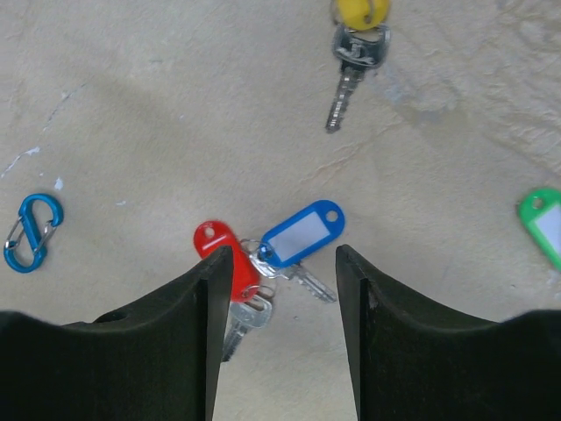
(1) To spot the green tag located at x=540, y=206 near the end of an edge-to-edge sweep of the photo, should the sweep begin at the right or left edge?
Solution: left
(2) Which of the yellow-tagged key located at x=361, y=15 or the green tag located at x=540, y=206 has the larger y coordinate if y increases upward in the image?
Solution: the yellow-tagged key
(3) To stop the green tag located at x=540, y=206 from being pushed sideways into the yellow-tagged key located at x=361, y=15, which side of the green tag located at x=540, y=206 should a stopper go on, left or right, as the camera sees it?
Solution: left
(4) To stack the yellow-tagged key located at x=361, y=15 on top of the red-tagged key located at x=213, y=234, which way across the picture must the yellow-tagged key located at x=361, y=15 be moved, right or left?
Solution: left
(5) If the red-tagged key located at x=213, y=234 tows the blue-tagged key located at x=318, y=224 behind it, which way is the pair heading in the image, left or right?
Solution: left
